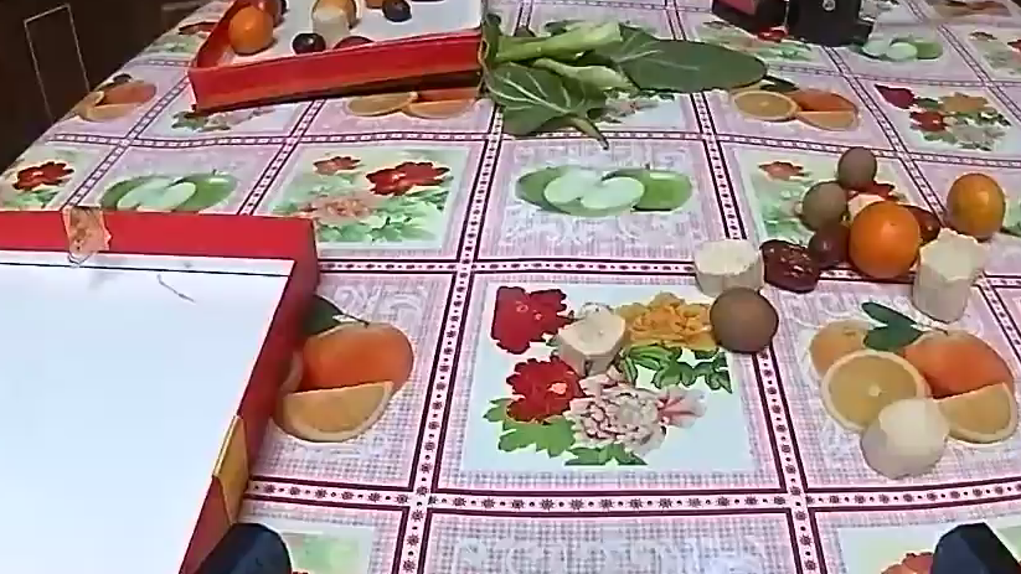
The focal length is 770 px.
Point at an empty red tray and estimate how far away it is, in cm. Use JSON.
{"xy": [0, 459], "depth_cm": 21.5}
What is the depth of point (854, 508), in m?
0.24
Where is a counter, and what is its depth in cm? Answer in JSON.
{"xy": [622, 460], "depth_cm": 25.1}
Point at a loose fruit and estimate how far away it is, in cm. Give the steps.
Location: (870, 237)
Opposite edges: (885, 200), (885, 282)
Apparent size = 282 - 200 = 82 px
Actual size ~ 3.6 cm
Distance = focal length * actual size / apparent size = 770 * 3.6 / 82 = 33.8 cm
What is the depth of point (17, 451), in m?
0.22
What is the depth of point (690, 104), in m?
0.46
